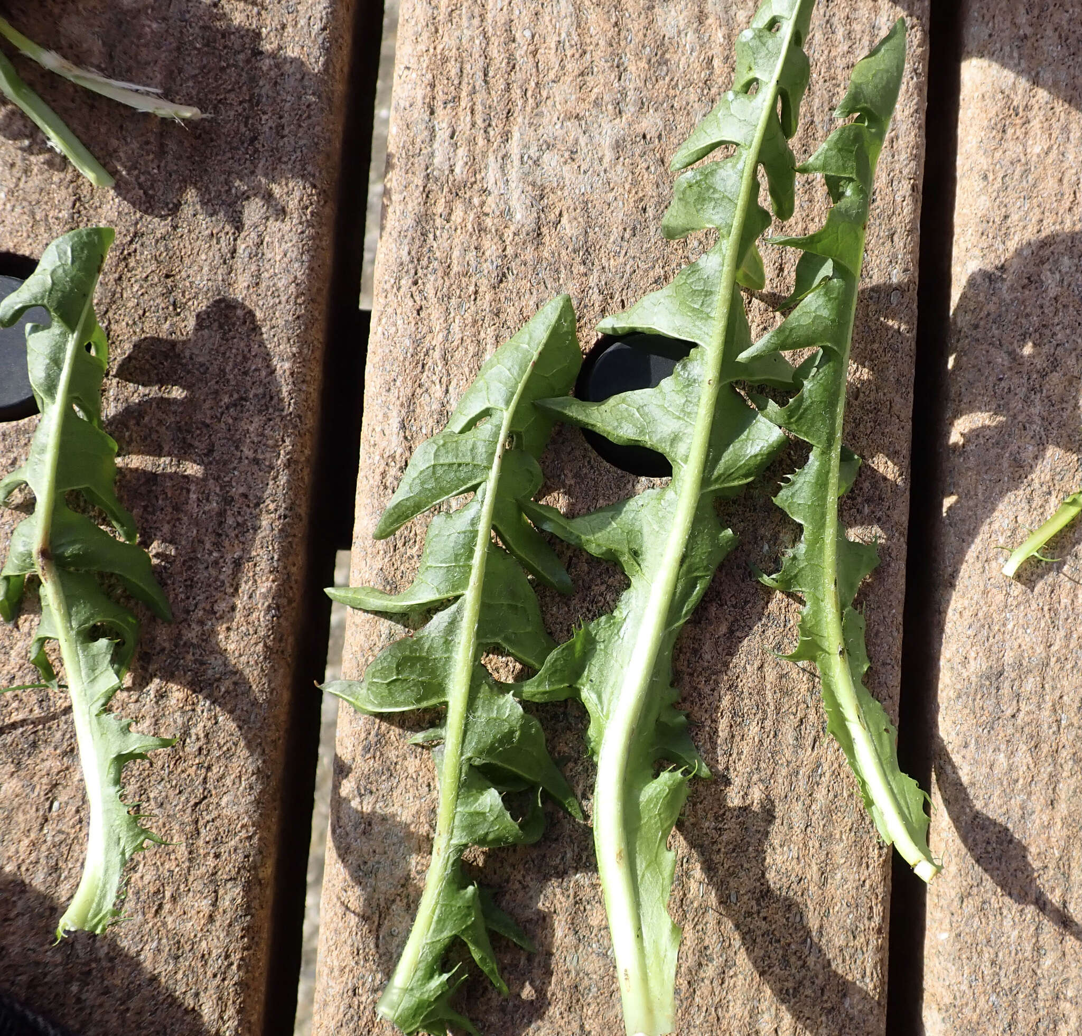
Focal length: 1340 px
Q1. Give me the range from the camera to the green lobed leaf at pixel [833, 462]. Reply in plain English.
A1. I'd estimate 25.3 cm.

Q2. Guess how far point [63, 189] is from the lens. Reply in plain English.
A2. Approximately 28.2 cm.

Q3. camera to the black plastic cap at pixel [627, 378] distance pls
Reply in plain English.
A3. The depth is 27.3 cm.

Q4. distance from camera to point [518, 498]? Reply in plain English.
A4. Point [518, 498] sits about 25.4 cm away.

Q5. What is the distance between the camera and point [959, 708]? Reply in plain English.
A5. Point [959, 708] sits about 27.1 cm away.

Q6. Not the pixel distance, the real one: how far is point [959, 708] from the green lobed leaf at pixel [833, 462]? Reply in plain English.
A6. Around 6.0 cm.

